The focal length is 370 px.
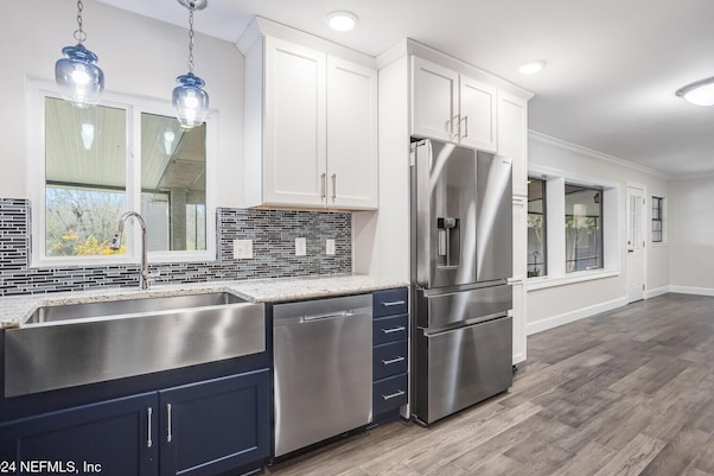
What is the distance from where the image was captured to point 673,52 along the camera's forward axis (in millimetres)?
2558

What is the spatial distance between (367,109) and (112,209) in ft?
5.58

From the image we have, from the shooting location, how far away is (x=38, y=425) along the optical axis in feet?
4.35

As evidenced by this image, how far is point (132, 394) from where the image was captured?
1506mm

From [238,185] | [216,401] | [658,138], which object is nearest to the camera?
[216,401]

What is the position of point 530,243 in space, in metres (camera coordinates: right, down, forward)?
(2.28, 0.08, 4.90)

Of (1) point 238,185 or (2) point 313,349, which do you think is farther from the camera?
(1) point 238,185

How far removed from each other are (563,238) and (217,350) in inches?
187

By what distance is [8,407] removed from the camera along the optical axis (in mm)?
1283

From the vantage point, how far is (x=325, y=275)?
2.70m

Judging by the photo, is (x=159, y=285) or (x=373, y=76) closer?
(x=159, y=285)

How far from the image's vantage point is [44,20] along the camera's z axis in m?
1.88

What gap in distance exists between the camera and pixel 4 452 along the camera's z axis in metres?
1.27

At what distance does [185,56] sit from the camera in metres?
2.26

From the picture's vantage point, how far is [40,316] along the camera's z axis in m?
1.65

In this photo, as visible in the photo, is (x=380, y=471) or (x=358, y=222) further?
(x=358, y=222)

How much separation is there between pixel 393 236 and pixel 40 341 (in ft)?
6.13

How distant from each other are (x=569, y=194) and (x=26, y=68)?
20.1ft

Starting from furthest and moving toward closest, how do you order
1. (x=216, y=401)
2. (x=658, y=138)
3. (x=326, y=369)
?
(x=658, y=138) → (x=326, y=369) → (x=216, y=401)

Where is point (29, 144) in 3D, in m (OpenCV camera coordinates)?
(-1.68, -0.48, 1.87)

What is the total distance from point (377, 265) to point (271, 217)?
818 millimetres

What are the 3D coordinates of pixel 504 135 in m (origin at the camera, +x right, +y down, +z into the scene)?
(1.19, -0.82, 3.00)

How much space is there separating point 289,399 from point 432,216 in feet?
4.33
